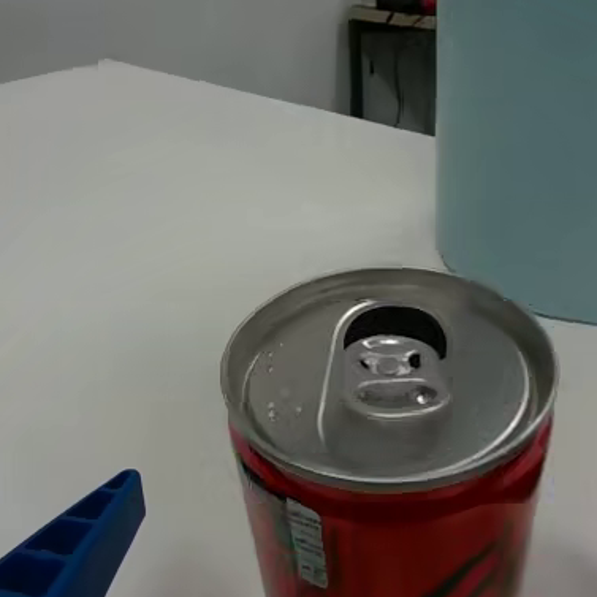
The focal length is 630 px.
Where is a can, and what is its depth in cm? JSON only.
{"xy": [393, 539], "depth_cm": 8.5}
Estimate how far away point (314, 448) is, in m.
0.09
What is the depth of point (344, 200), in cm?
38.8
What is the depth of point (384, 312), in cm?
11.3
